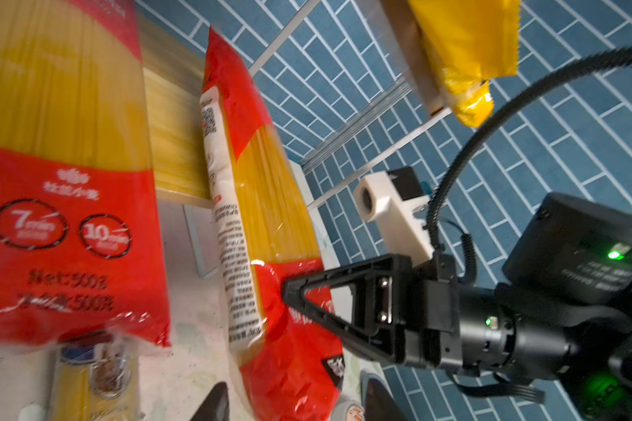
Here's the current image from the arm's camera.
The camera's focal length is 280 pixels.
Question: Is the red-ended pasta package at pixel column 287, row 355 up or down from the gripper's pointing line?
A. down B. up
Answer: A. down

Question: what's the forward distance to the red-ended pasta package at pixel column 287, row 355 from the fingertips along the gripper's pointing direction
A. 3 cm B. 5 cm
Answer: B. 5 cm

